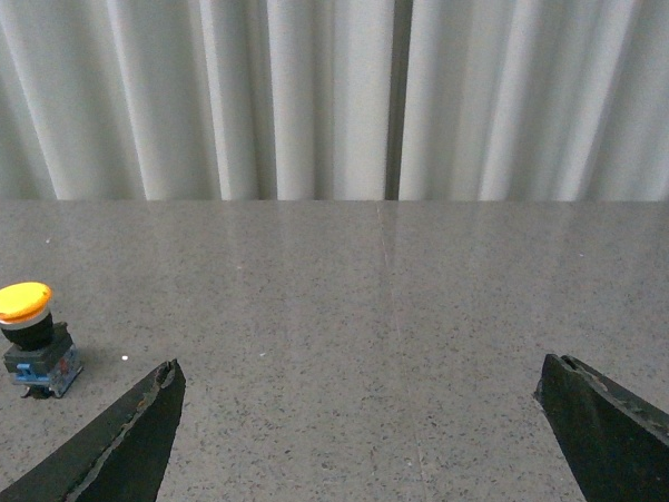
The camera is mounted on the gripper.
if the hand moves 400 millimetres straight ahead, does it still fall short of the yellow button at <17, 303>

no

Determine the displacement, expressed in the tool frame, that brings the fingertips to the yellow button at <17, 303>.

Move 7.8 inches left, 3.5 inches down and 6.2 inches forward.

